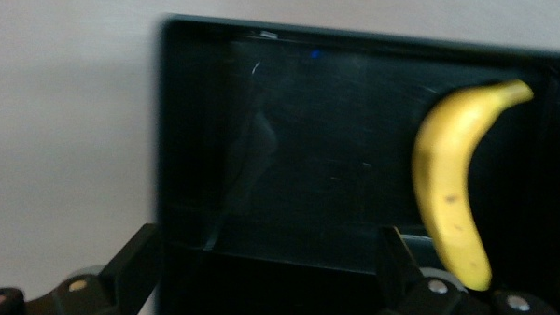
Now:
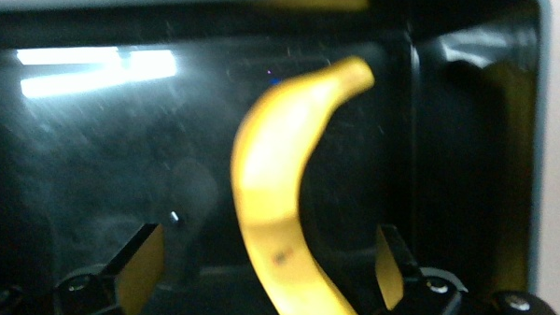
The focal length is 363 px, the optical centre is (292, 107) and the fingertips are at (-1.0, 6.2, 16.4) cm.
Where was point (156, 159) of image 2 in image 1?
[361, 125]
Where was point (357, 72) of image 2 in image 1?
[521, 90]
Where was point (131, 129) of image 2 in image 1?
[351, 103]
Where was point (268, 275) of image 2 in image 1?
[439, 208]
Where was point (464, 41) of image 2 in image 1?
out of view
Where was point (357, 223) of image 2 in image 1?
[488, 189]
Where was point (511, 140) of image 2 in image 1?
out of view
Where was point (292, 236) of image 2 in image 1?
[459, 188]
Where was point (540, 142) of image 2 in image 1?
out of view
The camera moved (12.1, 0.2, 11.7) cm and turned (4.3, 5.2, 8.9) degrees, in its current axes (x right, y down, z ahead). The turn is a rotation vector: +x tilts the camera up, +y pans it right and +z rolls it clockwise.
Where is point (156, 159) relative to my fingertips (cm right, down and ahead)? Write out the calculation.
Match in image 1: (361, 125)
Lens distortion: small
Without the rotation = (361, 125) rotated by (-4.3, -5.2, -8.9) degrees = (332, 144)
Shift in x = 332 − 156 = 176 px
Pixels from centre = 332 − 292 = 40 px
Depth = (focal length × move right − pixels from centre × move ahead) / shift = (363 × 12.1 − 40 × 11.7) / 176 = (4392.3 − 468) / 176 = 3924.3 / 176 = 22.3 cm
Right of the camera = (x − centre x) × depth / focal length = (156 − 292) × 22.3 / 363 = -8.4 cm
Down from the camera = (y − centre y) × depth / focal length = (159 − 107) × 22.3 / 363 = 3.2 cm
Offset = (right, down, depth) − fingertips = (-8.4, 3.2, 22.3) − (-1.0, 6.2, 16.4) = (-7.4, -3.0, 5.9) cm
Between the fingers? no
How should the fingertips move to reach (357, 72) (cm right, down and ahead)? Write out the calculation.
Match in image 1: (521, 90)
Lens distortion: small
Without the rotation = (521, 90) rotated by (-4.3, -5.2, -8.9) degrees = (474, 86)
Shift in x = 474 − 357 = 117 px
Pixels from centre = 474 − 292 = 182 px
Depth = (focal length × move right − pixels from centre × move ahead) / shift = (363 × 12.1 − 182 × 11.7) / 117 = (4392.3 − 2129.4) / 117 = 2262.9 / 117 = 19.3 cm
Right of the camera = (x − centre x) × depth / focal length = (357 − 292) × 19.3 / 363 = 3.5 cm
Down from the camera = (y − centre y) × depth / focal length = (72 − 107) × 19.3 / 363 = -1.9 cm
Offset = (right, down, depth) − fingertips = (3.5, -1.9, 19.3) − (-1.0, 6.2, 16.4) = (4.5, -8.1, 2.9) cm
Between the fingers? no
